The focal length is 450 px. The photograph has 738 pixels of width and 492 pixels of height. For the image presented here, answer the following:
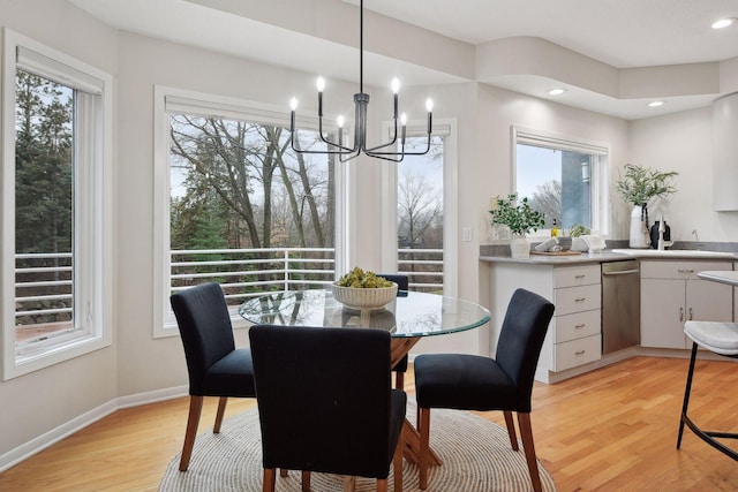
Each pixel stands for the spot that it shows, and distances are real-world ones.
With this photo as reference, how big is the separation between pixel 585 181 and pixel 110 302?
14.5ft

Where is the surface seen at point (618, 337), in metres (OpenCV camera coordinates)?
(2.08, 0.76, 3.74)

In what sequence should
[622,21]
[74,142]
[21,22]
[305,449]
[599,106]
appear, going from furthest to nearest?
[599,106] → [622,21] → [74,142] → [21,22] → [305,449]

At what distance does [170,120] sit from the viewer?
9.72ft

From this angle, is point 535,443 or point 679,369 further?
point 679,369

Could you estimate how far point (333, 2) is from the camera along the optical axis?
288 cm

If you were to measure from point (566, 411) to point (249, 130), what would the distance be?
2.87 meters

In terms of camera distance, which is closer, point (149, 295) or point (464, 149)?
point (149, 295)

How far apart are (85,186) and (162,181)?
0.42m

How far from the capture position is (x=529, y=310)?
6.24 ft

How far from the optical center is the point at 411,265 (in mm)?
3756

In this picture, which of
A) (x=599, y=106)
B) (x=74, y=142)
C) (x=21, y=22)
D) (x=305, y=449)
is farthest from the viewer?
(x=599, y=106)

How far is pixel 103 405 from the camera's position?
2678 millimetres

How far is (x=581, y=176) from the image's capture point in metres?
4.66

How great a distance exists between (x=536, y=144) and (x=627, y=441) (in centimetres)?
264

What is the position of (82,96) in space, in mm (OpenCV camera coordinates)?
(-1690, -884, 2645)

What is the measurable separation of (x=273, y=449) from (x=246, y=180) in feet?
7.40

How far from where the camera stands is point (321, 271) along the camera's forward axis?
3584 mm

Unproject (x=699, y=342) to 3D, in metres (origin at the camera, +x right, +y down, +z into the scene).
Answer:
(1.55, 0.45, 2.11)

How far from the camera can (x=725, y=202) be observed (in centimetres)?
407

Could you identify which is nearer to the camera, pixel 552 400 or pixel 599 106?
pixel 552 400

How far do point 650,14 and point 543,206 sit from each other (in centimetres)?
174

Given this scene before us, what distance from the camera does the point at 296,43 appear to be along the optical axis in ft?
9.45
